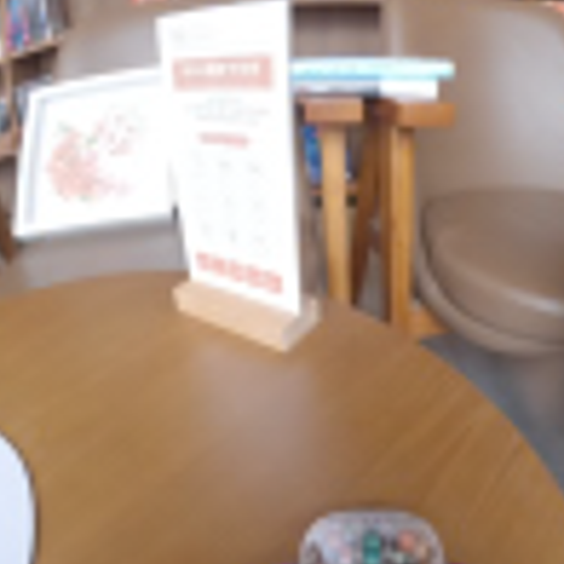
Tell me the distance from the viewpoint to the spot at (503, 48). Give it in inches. About 34.1 inches.
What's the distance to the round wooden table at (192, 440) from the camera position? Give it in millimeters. About 270 millimeters.
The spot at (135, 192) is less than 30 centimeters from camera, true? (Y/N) N.
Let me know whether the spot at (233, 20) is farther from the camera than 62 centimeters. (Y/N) N.
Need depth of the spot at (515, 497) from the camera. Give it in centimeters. About 21.3 centimeters.
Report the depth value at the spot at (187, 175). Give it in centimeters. About 34.2 centimeters.
